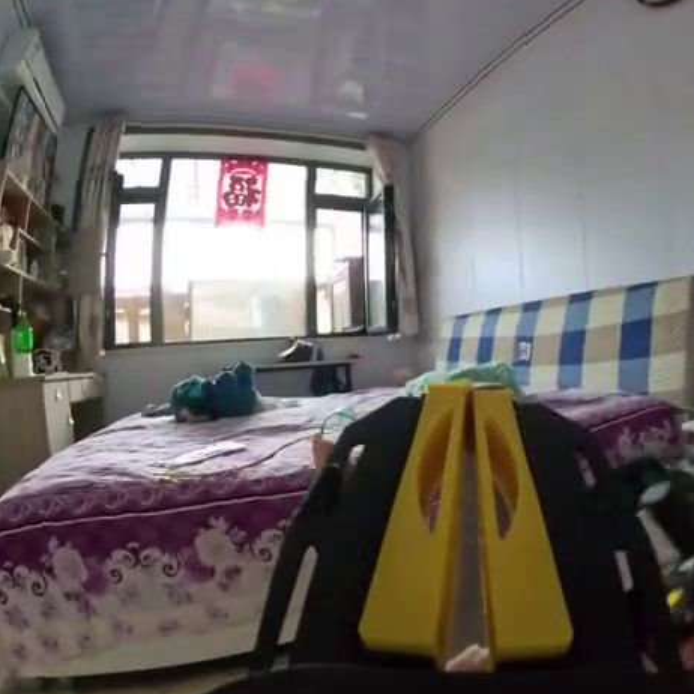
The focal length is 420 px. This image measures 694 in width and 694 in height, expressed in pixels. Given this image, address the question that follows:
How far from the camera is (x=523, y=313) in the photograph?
2522 millimetres

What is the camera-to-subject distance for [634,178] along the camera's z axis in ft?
5.723

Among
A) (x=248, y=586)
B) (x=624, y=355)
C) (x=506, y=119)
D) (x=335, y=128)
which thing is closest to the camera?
(x=248, y=586)

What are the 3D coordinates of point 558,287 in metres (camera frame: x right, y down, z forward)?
(1.235, -0.381, 2.288)

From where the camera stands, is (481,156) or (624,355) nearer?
(624,355)

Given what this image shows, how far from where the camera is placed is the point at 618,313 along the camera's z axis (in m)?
1.818

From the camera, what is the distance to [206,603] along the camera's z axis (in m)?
0.906

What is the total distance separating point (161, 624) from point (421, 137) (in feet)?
13.636

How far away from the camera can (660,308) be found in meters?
1.583

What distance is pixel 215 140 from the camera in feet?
12.028

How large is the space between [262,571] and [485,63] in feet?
11.637

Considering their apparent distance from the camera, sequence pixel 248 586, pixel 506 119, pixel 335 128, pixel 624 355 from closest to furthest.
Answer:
pixel 248 586, pixel 624 355, pixel 506 119, pixel 335 128

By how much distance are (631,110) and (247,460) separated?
242.9 centimetres

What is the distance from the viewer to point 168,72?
111.62 inches

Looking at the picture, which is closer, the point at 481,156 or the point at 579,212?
the point at 579,212

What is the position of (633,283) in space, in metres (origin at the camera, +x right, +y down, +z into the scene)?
(1.417, -0.363, 1.784)

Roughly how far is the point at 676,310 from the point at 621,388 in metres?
0.482

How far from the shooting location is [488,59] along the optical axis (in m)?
2.762

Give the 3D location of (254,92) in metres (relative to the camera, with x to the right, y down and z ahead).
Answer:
(-0.879, -2.055, 3.210)

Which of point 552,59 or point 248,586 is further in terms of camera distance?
point 552,59

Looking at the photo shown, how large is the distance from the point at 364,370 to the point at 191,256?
1846 mm

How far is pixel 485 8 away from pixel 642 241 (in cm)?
194.5

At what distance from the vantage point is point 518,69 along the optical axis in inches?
100.40
